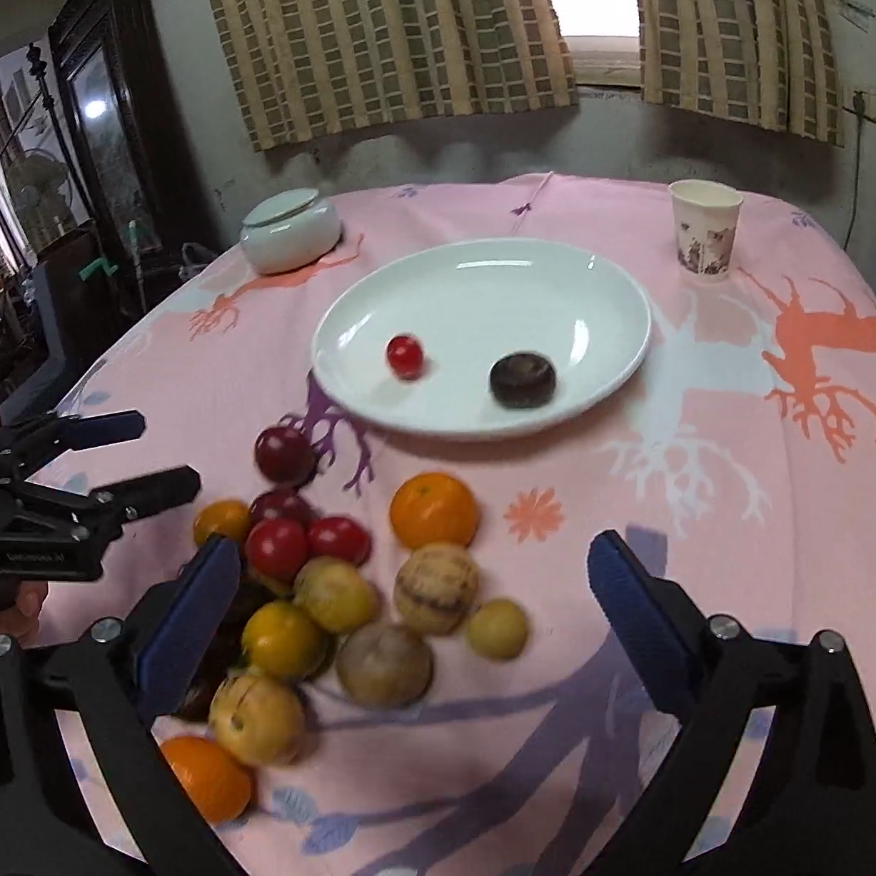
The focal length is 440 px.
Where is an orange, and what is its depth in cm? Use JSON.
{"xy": [431, 507], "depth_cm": 20.5}
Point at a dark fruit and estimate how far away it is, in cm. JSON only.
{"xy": [522, 381], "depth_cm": 25.3}
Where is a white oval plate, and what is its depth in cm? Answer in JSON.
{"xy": [475, 303], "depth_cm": 36.9}
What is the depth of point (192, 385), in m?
0.38
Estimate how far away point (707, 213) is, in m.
0.28
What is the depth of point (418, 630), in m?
0.17
